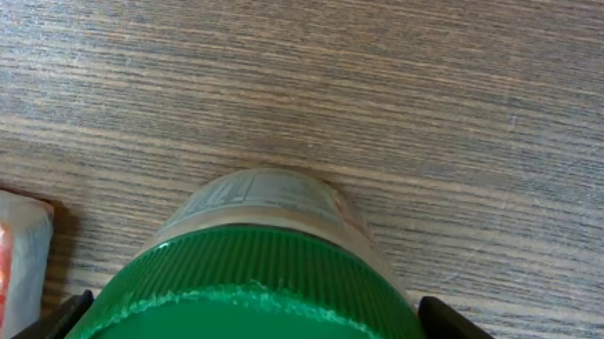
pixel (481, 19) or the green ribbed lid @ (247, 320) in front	The green ribbed lid @ (247, 320).
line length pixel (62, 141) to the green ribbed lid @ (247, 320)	11cm.
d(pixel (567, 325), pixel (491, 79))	8cm.
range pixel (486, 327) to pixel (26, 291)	14cm.
